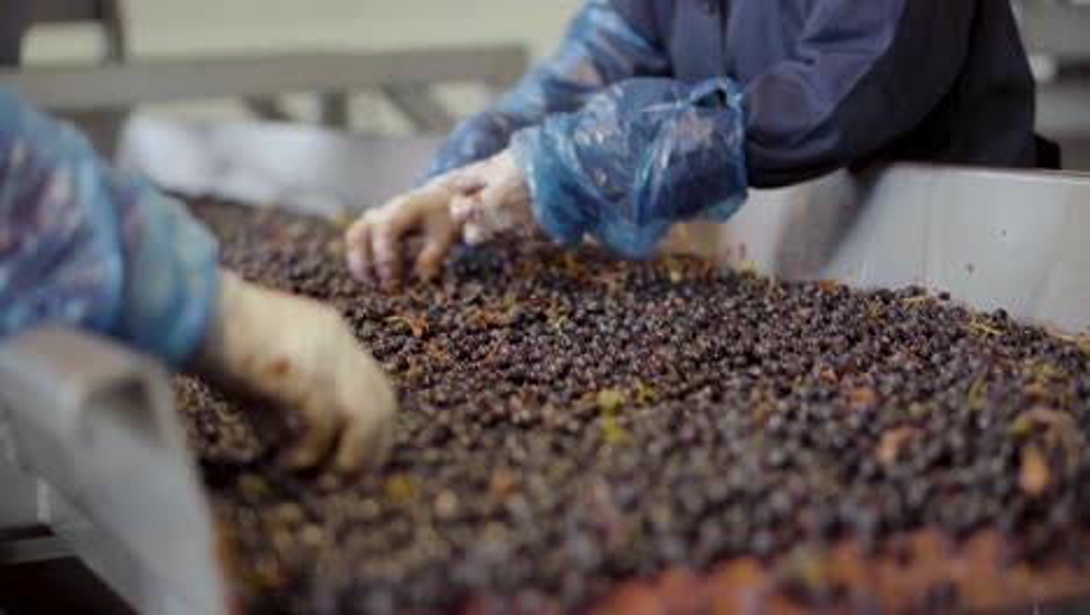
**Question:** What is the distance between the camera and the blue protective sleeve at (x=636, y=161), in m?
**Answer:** About 2.163 metres from the camera.

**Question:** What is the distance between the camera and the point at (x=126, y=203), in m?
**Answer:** About 1.473 metres from the camera.

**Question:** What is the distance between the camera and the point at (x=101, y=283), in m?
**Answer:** About 1.444 metres from the camera.

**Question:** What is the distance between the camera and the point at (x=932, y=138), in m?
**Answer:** About 2.306 metres from the camera.

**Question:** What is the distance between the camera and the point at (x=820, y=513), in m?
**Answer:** About 1.413 metres from the camera.

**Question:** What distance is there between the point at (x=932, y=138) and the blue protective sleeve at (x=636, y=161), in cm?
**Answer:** That's roughly 37.7 centimetres.

